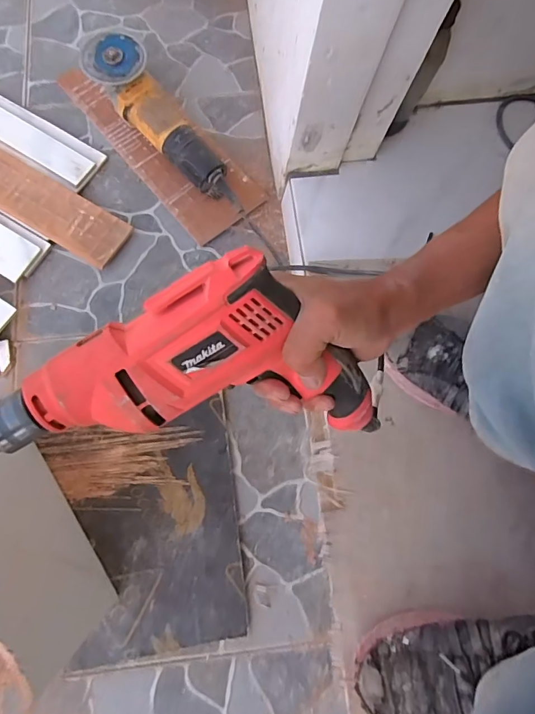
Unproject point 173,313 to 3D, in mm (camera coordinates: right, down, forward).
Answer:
(-57, -27, 264)

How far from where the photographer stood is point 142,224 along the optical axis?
0.658 meters

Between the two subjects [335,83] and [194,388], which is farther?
[335,83]

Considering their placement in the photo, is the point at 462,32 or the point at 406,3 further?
the point at 462,32

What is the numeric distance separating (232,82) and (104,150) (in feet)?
0.824

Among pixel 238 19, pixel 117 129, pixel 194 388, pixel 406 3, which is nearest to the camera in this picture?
pixel 194 388

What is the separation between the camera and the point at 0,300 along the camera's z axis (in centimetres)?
59.5

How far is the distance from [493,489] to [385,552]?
14.6cm

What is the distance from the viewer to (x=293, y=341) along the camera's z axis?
0.283 m

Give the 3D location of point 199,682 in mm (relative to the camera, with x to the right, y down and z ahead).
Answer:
(-80, 368, 558)

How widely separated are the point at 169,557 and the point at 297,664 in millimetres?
190

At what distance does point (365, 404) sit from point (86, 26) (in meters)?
0.824

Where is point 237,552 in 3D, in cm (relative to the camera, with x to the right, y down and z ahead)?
(-3.9, 23.4, 57.9)

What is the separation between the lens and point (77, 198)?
64.0 centimetres

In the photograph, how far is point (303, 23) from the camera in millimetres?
430

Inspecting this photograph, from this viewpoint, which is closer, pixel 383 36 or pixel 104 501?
pixel 383 36

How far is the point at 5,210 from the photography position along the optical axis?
0.625 m

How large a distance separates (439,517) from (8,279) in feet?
2.079

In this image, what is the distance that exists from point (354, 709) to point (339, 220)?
0.548 meters

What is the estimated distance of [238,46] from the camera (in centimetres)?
73.9

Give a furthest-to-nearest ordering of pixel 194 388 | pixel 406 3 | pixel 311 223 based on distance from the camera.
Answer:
pixel 311 223
pixel 406 3
pixel 194 388

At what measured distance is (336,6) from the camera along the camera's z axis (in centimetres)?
36.4

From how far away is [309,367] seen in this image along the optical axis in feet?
0.934
